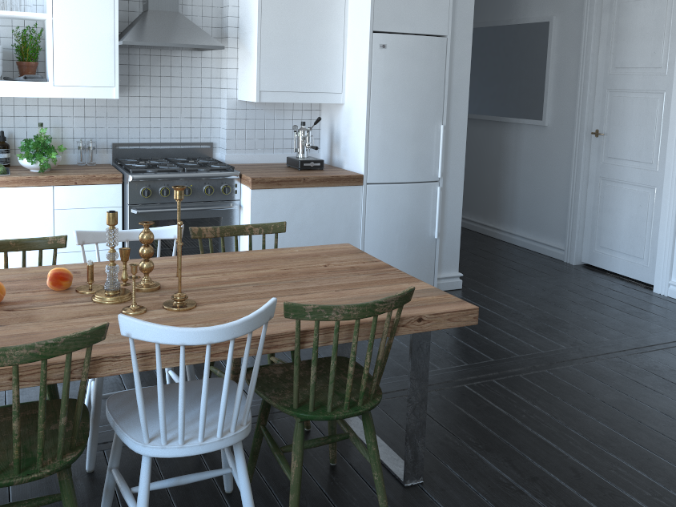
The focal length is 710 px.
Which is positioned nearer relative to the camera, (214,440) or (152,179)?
(214,440)

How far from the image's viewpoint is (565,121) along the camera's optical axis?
6027 mm

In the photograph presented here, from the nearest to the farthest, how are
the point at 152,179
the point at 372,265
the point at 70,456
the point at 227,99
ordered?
the point at 70,456, the point at 372,265, the point at 152,179, the point at 227,99

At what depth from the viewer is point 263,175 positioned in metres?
4.44

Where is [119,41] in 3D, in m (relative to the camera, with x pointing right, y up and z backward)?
(-1.33, 1.29, -4.15)

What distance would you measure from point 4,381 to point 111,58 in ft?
9.29

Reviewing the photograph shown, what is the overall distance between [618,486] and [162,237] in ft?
6.80

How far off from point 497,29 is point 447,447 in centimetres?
480

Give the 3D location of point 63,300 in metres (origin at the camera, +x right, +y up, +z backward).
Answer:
(-0.94, -0.16, -2.42)

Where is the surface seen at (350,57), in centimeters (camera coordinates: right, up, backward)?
(9, 133, -467)

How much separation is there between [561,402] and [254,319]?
6.65ft

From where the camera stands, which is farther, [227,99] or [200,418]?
[227,99]

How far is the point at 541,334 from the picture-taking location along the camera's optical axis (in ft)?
14.4

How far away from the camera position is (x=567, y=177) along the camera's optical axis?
239 inches

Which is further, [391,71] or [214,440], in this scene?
[391,71]

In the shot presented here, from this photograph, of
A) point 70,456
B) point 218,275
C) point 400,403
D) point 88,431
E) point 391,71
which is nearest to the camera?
point 70,456

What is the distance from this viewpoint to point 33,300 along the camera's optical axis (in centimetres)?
241

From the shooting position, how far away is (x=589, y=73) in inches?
224

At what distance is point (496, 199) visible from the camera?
6952 mm

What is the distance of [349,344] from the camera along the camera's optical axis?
10.5ft

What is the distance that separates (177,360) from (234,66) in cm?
316

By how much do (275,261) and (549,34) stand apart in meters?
4.18

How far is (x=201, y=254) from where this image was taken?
3.08 meters
